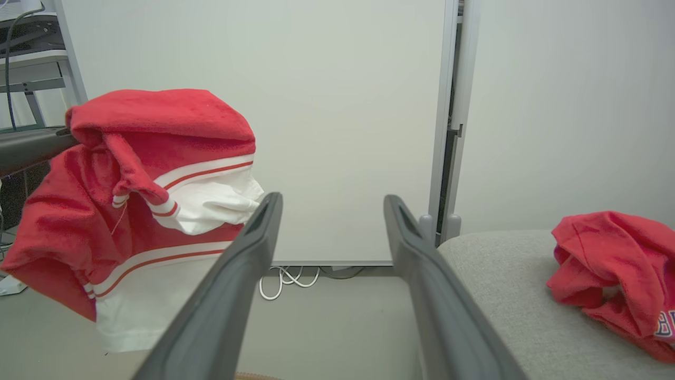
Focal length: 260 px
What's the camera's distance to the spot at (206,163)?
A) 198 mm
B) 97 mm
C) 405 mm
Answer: A
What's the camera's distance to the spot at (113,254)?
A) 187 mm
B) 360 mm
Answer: A
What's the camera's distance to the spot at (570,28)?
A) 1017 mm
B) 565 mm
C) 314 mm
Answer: B
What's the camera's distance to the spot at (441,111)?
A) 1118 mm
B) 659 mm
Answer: B
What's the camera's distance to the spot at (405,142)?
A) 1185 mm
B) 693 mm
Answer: B
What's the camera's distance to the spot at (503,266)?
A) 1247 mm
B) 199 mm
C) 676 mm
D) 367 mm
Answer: D
